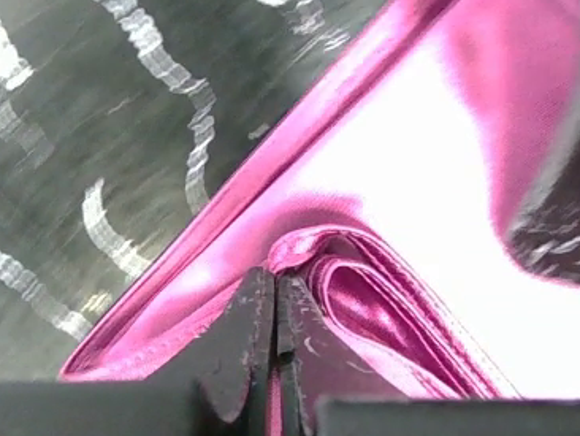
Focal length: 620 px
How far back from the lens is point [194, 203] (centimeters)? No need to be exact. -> 16 centimeters.
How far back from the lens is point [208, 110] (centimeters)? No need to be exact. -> 15 centimeters.
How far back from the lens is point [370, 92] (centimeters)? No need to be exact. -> 15 centimeters.
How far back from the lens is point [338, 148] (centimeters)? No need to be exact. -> 15 centimeters.
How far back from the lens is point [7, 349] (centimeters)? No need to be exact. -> 16 centimeters.
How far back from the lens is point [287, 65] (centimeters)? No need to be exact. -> 15 centimeters.
